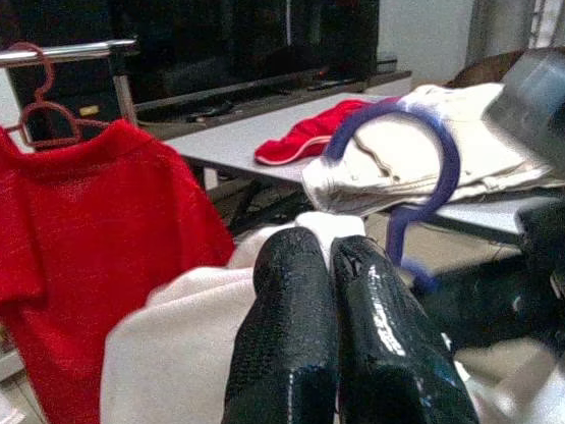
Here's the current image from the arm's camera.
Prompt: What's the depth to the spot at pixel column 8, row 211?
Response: 609 mm

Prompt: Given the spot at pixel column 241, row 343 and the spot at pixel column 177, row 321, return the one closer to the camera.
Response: the spot at pixel column 241, row 343

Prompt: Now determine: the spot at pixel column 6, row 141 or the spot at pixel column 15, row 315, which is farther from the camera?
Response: the spot at pixel column 15, row 315

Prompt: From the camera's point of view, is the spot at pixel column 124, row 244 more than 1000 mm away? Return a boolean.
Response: false

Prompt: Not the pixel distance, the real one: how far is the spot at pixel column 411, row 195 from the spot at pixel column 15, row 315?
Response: 642 mm

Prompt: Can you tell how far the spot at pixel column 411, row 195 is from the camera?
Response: 492 mm

